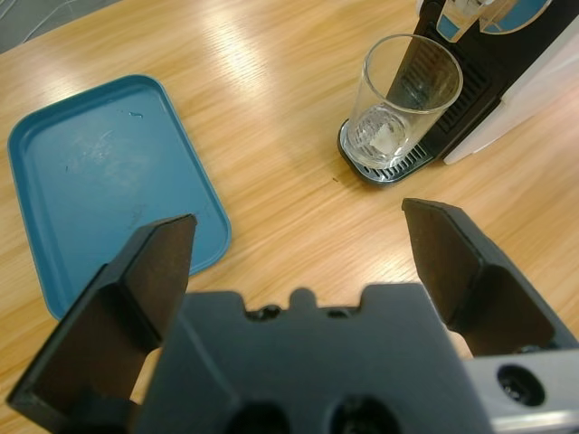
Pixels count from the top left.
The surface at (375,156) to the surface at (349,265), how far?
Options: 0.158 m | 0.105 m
0.105 m
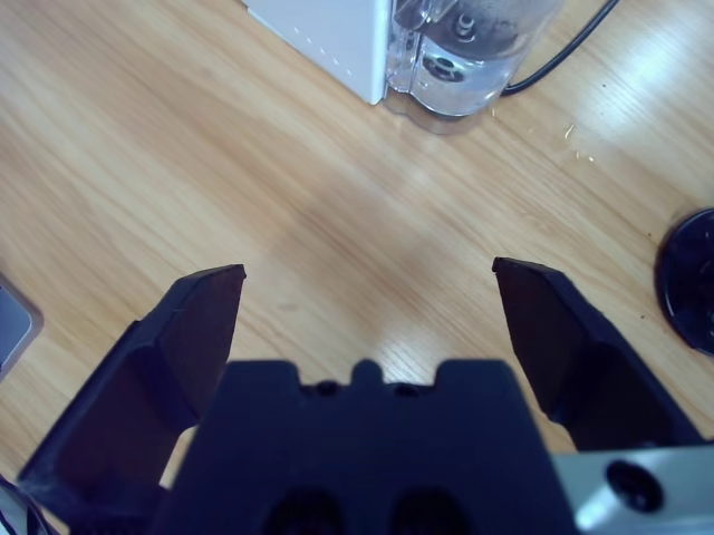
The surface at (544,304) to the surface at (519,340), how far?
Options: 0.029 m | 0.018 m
0.018 m
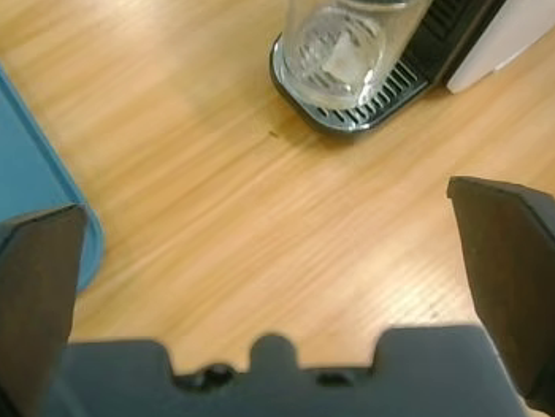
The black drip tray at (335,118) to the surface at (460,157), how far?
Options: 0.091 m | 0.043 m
0.091 m
